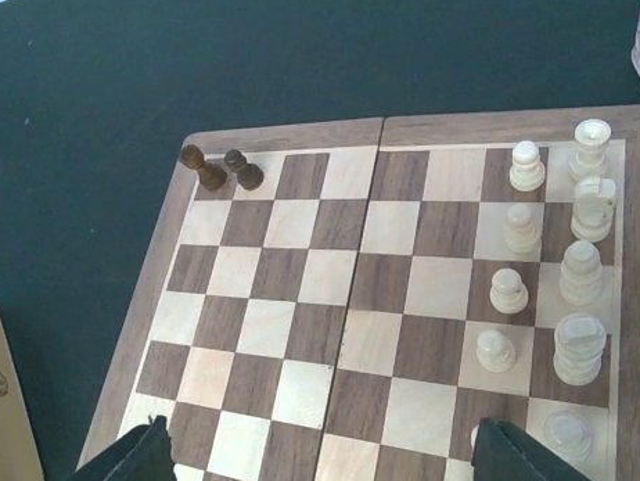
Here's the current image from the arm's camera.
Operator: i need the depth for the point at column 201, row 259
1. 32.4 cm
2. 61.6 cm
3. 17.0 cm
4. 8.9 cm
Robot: 1
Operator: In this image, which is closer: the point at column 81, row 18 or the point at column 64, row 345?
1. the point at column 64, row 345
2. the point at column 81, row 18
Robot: 1
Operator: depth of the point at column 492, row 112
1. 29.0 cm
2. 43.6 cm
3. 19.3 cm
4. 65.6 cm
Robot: 1
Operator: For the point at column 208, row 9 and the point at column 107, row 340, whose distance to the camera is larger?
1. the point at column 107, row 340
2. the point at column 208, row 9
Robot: 2
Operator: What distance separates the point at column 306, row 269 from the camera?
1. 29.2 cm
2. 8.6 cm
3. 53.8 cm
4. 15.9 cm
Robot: 1
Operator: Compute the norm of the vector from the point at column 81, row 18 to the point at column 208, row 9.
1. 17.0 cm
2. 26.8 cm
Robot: 1
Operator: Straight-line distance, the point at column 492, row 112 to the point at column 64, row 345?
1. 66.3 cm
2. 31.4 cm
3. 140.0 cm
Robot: 2
